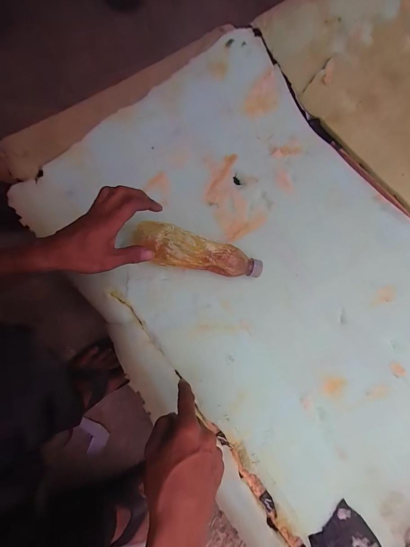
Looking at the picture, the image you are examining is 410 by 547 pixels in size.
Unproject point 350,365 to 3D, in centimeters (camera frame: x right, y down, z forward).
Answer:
(25.0, 15.8, 43.3)

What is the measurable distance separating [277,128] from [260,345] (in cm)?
44.7

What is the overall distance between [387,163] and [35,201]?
0.727 metres

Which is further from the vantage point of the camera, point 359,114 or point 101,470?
point 359,114

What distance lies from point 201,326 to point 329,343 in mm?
227

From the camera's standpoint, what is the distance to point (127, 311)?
439 mm

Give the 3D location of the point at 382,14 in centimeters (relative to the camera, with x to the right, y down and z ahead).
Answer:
(44.6, -65.2, 63.4)

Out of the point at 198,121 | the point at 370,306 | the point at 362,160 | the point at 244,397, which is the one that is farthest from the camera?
the point at 362,160

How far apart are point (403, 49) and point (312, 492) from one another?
987 millimetres

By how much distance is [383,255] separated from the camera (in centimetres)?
47.9

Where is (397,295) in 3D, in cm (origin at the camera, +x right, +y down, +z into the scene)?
(35.2, 4.1, 46.1)

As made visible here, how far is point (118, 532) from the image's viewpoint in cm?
43.3

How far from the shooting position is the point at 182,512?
0.233 meters

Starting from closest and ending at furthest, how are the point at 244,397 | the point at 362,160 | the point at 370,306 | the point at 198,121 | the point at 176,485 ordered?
the point at 176,485 → the point at 244,397 → the point at 370,306 → the point at 198,121 → the point at 362,160

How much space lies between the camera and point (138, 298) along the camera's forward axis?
0.442 meters

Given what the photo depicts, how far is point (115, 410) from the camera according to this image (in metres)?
0.539

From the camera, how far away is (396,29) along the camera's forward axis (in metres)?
0.636

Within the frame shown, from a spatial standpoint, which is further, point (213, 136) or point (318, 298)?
point (213, 136)

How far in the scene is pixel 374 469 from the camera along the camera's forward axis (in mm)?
390

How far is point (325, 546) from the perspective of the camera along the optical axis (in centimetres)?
36.6

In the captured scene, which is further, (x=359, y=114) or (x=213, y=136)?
(x=359, y=114)

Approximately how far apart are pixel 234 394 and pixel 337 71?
0.749 m

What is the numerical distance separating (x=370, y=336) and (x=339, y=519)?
278 mm
